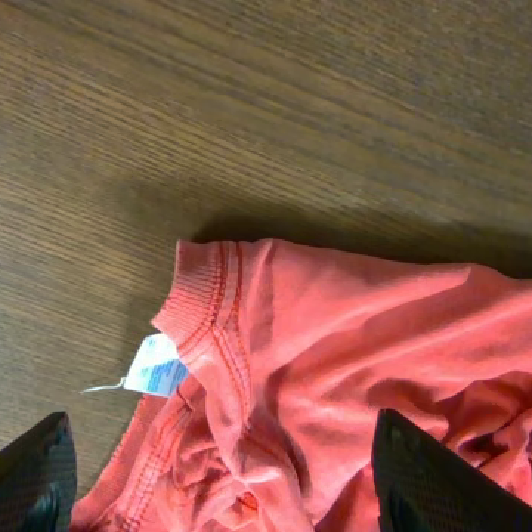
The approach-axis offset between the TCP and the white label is 9 centimetres.
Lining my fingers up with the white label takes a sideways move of 3 centimetres left.
